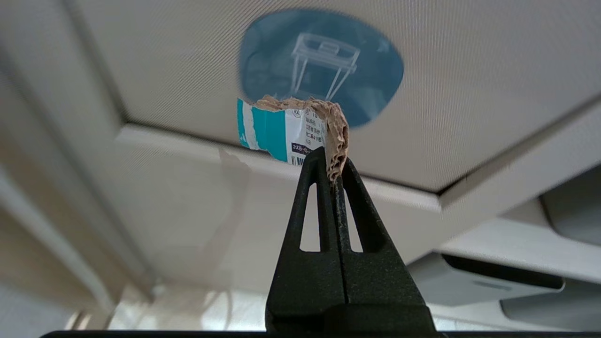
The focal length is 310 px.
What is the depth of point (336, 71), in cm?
18.7
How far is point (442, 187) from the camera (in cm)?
28.8
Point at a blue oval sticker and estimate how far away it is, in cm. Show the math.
Position in the image: (371, 60)
Edges: (241, 42), (399, 84)
Span in pixels = sqrt((399 - 241)^2 + (84 - 42)^2) = 163 px
Real span: about 10.0 cm
Depth = focal length * real span / span in pixels = 310 * 10.0 / 163 = 19.0 cm
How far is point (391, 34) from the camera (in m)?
0.163
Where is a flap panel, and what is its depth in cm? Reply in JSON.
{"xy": [469, 71], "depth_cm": 17.8}
